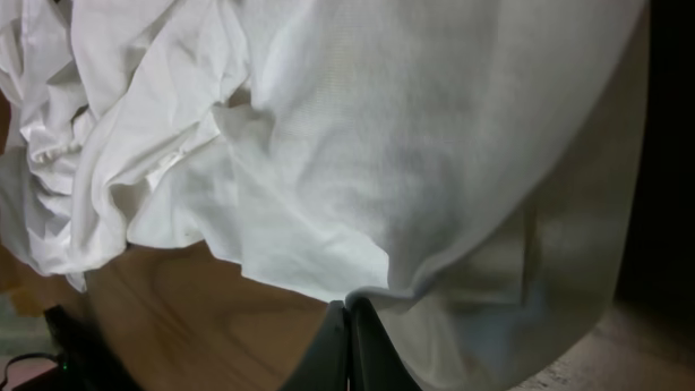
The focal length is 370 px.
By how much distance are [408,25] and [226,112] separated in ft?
0.269

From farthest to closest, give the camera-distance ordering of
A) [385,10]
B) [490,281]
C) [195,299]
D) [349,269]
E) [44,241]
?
[44,241], [195,299], [349,269], [490,281], [385,10]

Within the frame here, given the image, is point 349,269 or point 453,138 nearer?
point 453,138

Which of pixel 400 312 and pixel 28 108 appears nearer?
pixel 400 312

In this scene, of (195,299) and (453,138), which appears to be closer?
(453,138)

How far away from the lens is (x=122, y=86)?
0.161 meters

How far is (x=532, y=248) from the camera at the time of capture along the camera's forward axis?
90mm

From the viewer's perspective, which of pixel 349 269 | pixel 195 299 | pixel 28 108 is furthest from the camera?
pixel 28 108

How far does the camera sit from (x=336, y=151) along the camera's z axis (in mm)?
94

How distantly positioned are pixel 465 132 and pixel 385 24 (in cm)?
2.9

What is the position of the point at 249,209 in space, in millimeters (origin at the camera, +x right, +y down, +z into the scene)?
(-39, 5, 146)

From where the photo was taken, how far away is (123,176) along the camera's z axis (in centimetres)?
19.3

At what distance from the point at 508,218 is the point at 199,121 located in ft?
0.422

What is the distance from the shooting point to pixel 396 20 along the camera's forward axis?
75 mm

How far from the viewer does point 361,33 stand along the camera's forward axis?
7.8 cm

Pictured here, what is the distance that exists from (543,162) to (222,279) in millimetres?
182

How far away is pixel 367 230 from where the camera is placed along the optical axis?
10.2 cm

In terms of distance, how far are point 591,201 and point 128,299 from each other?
1.234 feet

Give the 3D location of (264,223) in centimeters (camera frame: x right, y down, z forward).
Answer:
(-3.2, 1.1, 14.2)

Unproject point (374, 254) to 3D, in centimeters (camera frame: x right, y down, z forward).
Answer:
(0.8, 1.8, 11.1)

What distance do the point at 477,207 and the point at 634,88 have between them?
0.039 meters

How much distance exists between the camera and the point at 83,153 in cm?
20.4

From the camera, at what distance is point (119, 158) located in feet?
0.624
